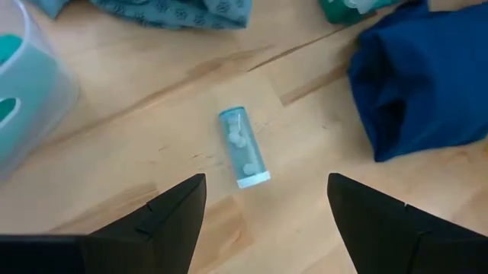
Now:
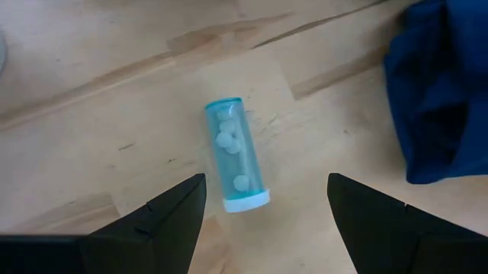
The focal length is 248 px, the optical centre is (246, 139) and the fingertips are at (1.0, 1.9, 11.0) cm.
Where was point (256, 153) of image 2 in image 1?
[258, 145]
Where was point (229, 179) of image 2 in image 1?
[240, 166]
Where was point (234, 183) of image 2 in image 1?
[243, 169]
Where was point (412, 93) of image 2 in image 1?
[369, 94]
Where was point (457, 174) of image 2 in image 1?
[401, 152]
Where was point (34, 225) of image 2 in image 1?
[102, 207]
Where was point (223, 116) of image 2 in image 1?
[232, 120]
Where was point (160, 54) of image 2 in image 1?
[182, 80]
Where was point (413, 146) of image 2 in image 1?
[376, 134]
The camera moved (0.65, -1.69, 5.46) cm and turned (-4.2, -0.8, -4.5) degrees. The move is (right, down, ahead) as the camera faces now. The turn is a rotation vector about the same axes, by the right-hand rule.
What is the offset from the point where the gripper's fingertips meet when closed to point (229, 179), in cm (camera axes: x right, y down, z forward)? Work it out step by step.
Match in image 1: (240, 166)
Lens distortion: small
Corrected for the turn = (240, 166) rotated by (4.2, 0.8, 4.5) degrees = (242, 147)
Disparity in y = 147 − 179 = -32 px
Pixels from centre = 147 − 139 = 8 px
Depth = (focal length × move down − pixels from centre × move ahead) ÷ disparity = (248 × (-1.69) − 8 × 5.46) ÷ (-32) = (-419.12 − 43.68) ÷ (-32) = -462.8 ÷ (-32) = 14.5 cm
Right of the camera = (x − centre x) × depth ÷ focal length = (229 − 246) × 14.5 ÷ 248 = -1.0 cm
Down from the camera = (y − centre y) × depth ÷ focal length = (179 − 139) × 14.5 ÷ 248 = 2.3 cm
From the fingertips = (right, down, depth) − fingertips = (-1.0, 2.3, 14.5) − (1.0, 1.9, 11.0) = (-2.0, 0.4, 3.5) cm
Between the fingers? no
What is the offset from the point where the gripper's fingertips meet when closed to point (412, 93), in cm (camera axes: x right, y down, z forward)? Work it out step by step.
Match in image 1: (369, 94)
Lens distortion: small
Corrected for the turn = (369, 94) rotated by (4.2, 0.8, 4.5) degrees = (379, 85)
Disparity in x = 379 − 412 = -33 px
Pixels from centre = 379 − 246 = 133 px
Depth = (focal length × move right − pixels from centre × move ahead) ÷ disparity = (248 × 0.65 − 133 × 5.46) ÷ (-33) = (161.2 − 726.18) ÷ (-33) = -564.98 ÷ (-33) = 17.1 cm
Right of the camera ≈ 11.6 cm
Down from the camera ≈ -3.2 cm
From the fingertips = (right, down, depth) − fingertips = (11.6, -3.2, 17.1) − (1.0, 1.9, 11.0) = (10.6, -5.1, 6.1) cm
Between the fingers? no
